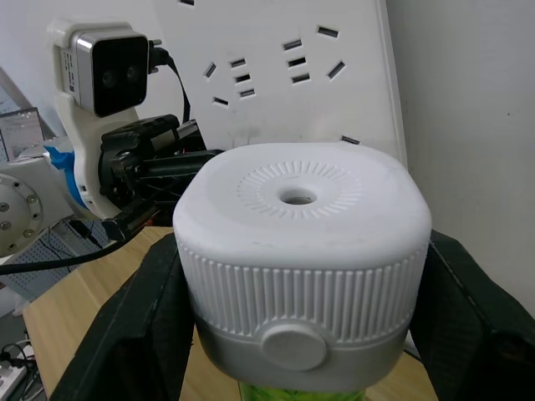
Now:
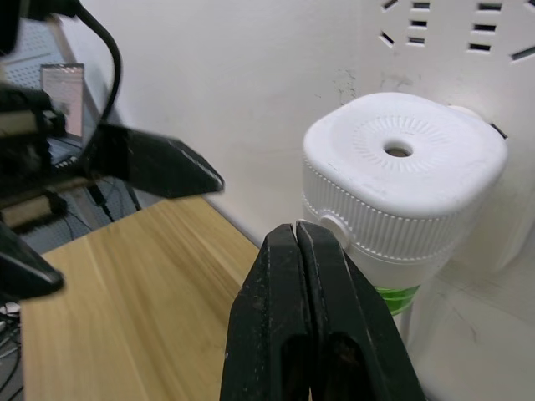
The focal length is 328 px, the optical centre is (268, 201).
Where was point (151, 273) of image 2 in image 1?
hidden
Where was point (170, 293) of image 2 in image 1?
hidden
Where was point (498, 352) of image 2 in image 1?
hidden
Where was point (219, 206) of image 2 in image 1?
hidden
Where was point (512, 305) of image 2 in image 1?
hidden
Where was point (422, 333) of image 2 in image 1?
hidden
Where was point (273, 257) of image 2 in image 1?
on the gripper
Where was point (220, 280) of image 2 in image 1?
hidden
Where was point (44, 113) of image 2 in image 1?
moved
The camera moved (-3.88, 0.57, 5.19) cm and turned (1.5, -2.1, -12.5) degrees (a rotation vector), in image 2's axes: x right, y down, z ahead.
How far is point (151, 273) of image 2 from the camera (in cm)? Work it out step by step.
In image 1: hidden, so can't triangulate
Estimated depth ~ 43.9 cm
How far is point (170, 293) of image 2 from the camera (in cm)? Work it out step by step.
In image 1: hidden, so can't triangulate
Estimated depth ~ 40.7 cm
